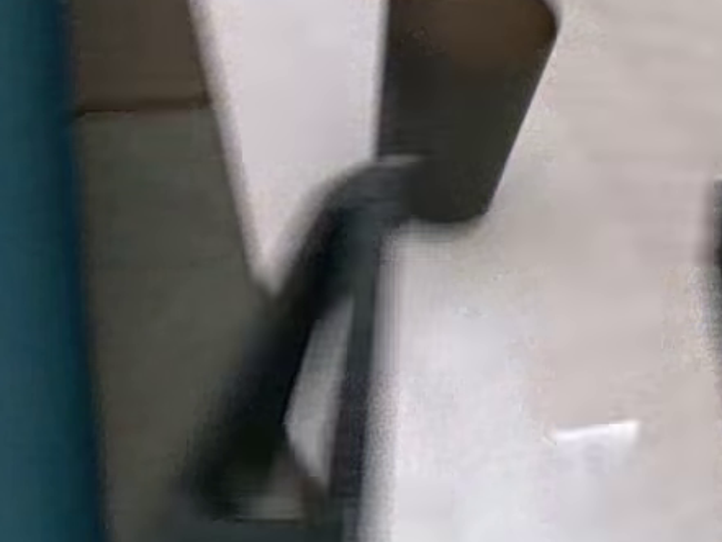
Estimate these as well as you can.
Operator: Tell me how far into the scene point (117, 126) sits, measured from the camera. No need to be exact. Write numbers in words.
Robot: one thousand six hundred eighty-eight millimetres
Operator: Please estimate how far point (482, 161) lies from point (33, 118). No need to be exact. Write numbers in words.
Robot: five hundred ninety-nine millimetres
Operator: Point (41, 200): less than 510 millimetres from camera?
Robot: no
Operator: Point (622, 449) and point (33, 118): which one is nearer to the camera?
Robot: point (622, 449)
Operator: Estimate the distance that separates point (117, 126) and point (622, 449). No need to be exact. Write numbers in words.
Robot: one thousand three hundred sixty-one millimetres
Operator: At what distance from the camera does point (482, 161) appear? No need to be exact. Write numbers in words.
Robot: four hundred ninety-one millimetres
